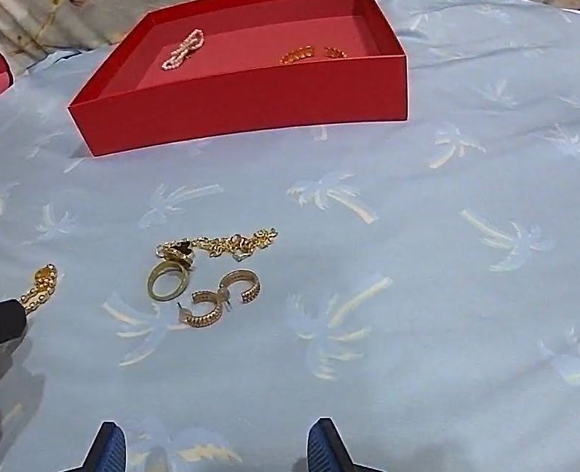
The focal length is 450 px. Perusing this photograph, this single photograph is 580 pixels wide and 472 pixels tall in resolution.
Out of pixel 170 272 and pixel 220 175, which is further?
pixel 220 175

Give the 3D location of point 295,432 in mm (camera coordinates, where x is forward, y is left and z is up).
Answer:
(139, -3, -64)

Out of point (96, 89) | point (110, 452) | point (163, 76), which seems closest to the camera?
point (110, 452)

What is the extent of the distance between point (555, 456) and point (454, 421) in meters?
0.040

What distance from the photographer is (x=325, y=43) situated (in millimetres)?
417

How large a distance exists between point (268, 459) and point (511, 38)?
449 millimetres

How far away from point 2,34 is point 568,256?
0.822 meters

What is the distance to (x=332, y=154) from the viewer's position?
274 millimetres

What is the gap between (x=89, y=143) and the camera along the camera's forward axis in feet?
1.055

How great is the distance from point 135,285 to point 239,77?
0.157 m

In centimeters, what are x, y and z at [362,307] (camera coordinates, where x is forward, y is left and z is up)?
(17.9, -2.9, -2.8)

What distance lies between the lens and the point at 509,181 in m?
0.236

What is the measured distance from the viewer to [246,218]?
9.25 inches

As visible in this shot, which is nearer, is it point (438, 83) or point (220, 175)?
point (220, 175)

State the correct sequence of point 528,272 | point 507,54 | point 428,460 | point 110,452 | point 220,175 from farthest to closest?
point 507,54 > point 220,175 > point 528,272 > point 428,460 > point 110,452

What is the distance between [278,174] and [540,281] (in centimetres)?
15.5

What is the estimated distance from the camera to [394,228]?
215 mm

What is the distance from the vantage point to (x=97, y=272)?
21.7cm

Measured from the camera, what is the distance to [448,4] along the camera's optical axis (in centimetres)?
45.9

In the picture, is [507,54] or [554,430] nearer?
[554,430]

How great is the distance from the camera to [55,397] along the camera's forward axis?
0.158 m

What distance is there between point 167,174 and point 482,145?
0.204m

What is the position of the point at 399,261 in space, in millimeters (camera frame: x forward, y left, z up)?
(196, -49, -10)
